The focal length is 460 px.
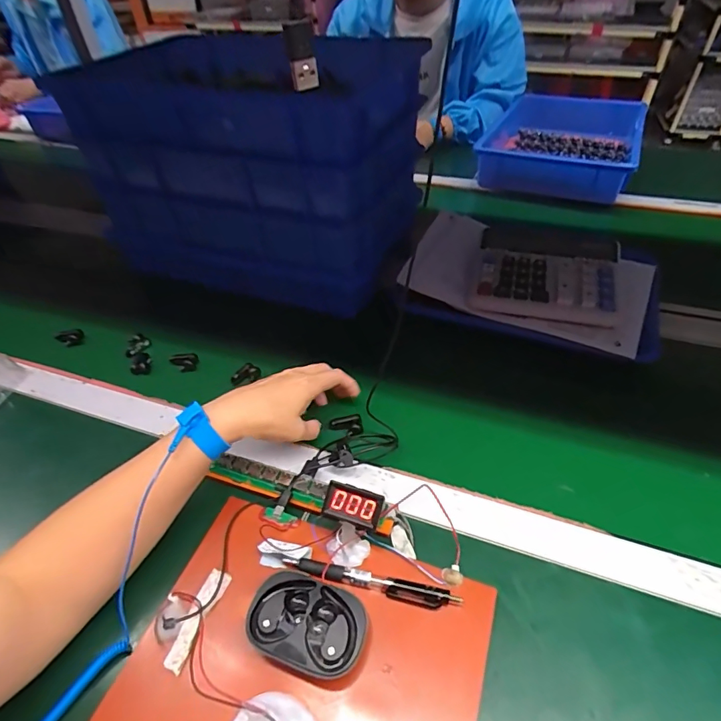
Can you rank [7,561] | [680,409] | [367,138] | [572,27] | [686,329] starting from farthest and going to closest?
[572,27], [680,409], [686,329], [367,138], [7,561]

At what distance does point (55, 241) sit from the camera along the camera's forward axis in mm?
819

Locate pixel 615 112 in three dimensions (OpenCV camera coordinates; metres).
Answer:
(0.575, -0.560, 1.030)

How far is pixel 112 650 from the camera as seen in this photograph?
35.5 cm

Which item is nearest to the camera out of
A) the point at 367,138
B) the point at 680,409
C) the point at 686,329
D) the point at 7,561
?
the point at 7,561

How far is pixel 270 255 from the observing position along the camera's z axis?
0.601 m

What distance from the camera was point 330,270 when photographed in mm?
591

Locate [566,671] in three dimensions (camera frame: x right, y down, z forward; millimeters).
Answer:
(153, 232, 340)

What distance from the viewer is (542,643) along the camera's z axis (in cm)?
35.5

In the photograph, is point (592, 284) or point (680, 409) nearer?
point (592, 284)

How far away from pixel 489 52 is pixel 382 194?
732 mm

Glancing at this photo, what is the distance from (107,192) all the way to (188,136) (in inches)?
6.64

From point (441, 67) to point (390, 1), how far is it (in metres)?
0.205

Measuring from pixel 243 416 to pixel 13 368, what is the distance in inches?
14.41

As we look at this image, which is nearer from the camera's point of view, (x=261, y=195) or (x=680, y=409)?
(x=261, y=195)

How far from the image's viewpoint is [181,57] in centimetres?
60.9

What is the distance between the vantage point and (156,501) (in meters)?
0.378

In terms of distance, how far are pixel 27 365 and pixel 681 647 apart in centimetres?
73.6

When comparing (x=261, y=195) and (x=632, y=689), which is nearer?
(x=632, y=689)

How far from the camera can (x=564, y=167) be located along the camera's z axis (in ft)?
2.702

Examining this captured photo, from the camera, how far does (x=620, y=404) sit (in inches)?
49.69

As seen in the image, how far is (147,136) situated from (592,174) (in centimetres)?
72.0

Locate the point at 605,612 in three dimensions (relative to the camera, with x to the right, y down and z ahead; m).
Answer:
(0.197, 0.202, 0.367)
